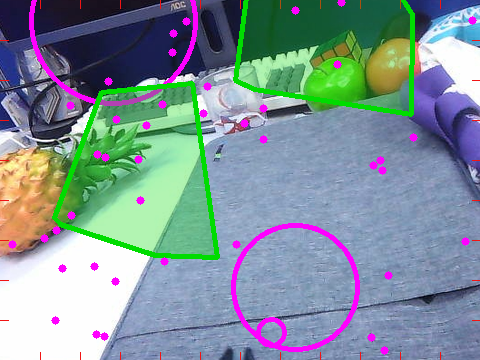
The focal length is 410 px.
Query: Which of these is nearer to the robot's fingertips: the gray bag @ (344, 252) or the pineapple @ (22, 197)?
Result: gray bag
